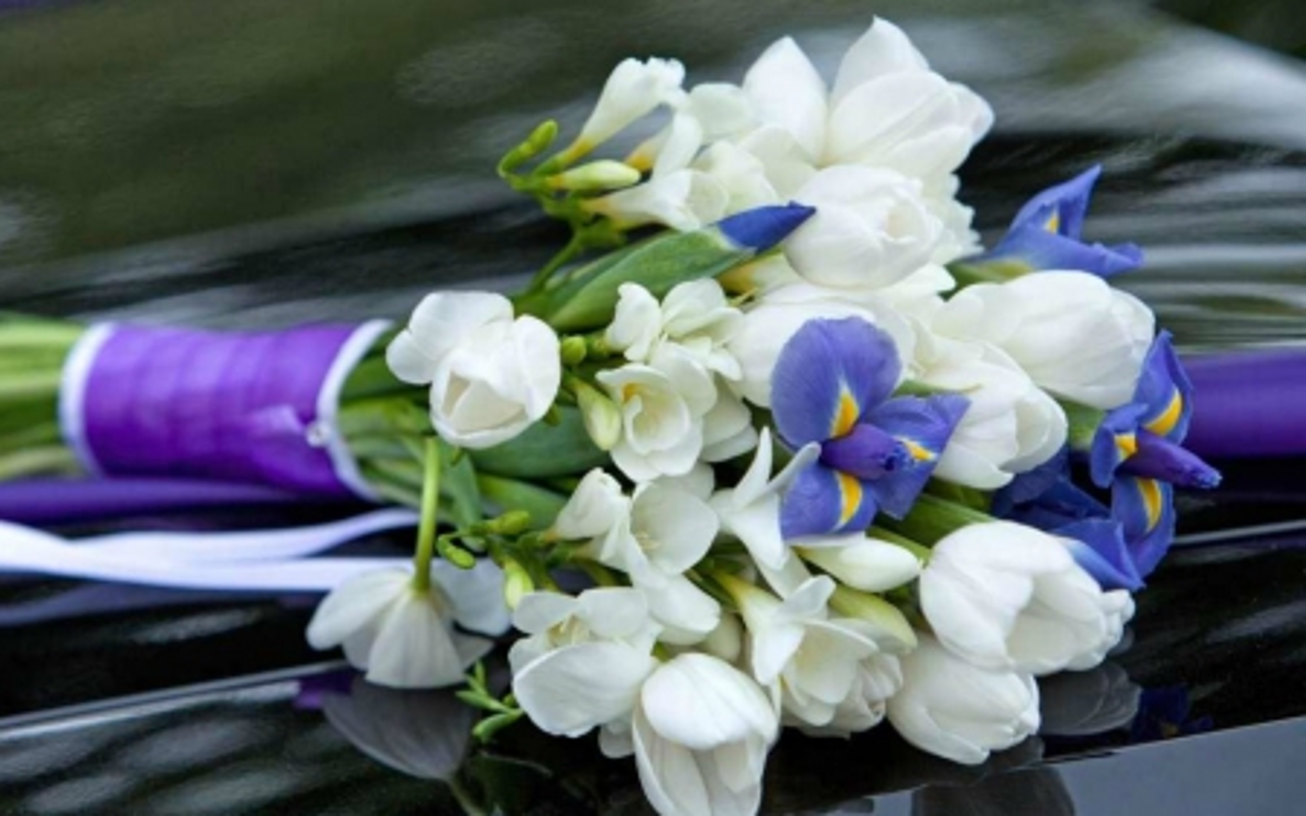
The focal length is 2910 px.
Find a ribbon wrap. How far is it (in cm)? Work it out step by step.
Position in the image: (216, 405)
Edge pixels: (62, 396), (335, 410)
Size in pixels = √((335 - 62)² + (410 - 396)²) = 273 px
Real size ≈ 9.1 cm
Depth = focal length · real size / size in pixels = 2910 · 9.1 / 273 = 97.0 cm
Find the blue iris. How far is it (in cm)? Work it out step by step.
Position in the image: (1127, 474)
Edge pixels: (1075, 553), (1185, 376)
Size in pixels = √((1185 - 1075)² + (553 - 376)²) = 208 px
Real size ≈ 6.0 cm
Depth = focal length · real size / size in pixels = 2910 · 6.0 / 208 = 83.9 cm
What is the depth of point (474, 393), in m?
0.791
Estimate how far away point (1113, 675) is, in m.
0.883
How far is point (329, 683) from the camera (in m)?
0.904
